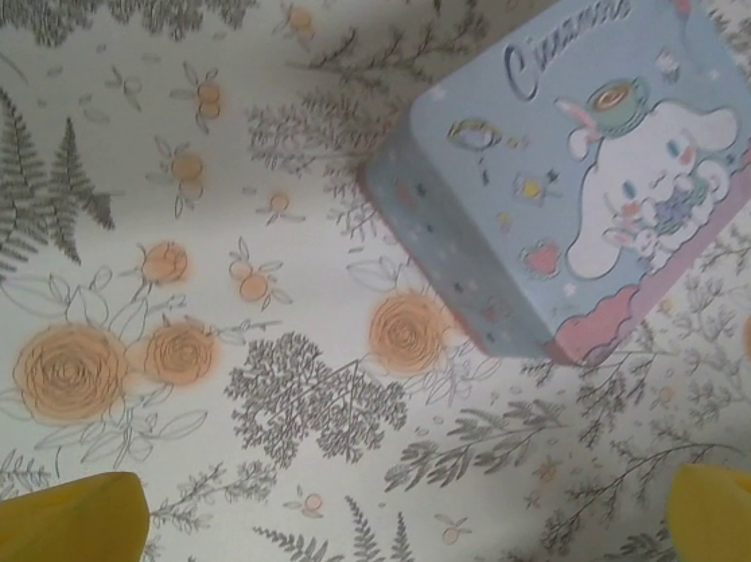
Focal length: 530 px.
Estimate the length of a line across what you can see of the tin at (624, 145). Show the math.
True size ≈ 18.2 cm
Edge pixels: (432, 283), (735, 66)
Size in the image = √((735 - 432)² + (283 - 66)²) = 373 px
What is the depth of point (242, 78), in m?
0.246
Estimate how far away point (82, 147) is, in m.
0.220
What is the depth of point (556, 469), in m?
0.287
